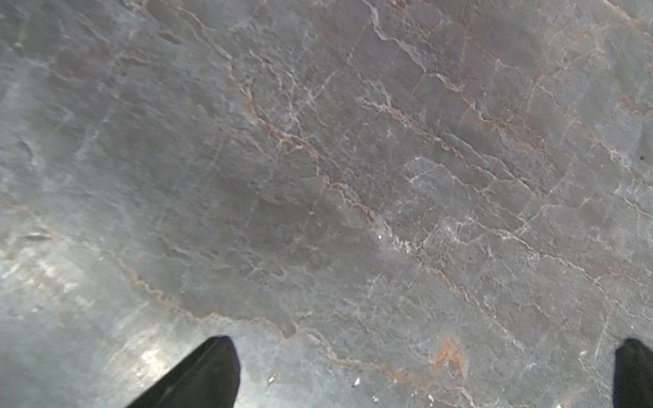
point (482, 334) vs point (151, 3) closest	point (151, 3)
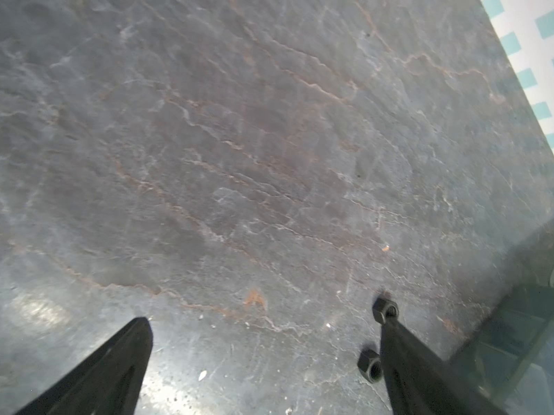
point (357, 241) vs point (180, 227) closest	point (180, 227)
